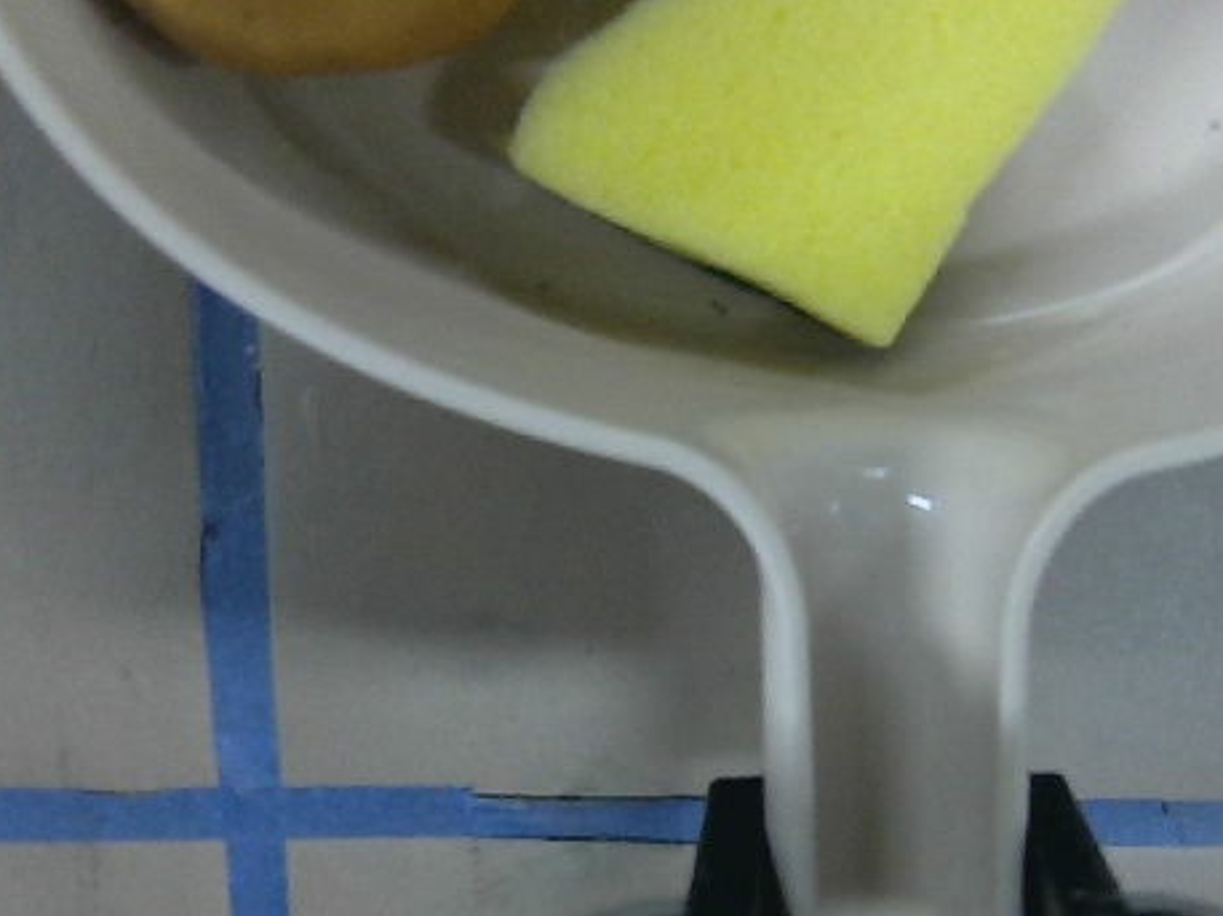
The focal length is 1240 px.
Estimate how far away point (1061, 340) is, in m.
0.179
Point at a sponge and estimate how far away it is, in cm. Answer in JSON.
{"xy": [797, 121], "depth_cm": 16.2}
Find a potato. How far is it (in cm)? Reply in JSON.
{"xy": [271, 14], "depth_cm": 15.2}
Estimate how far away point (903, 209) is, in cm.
16.5
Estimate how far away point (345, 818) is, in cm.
21.2
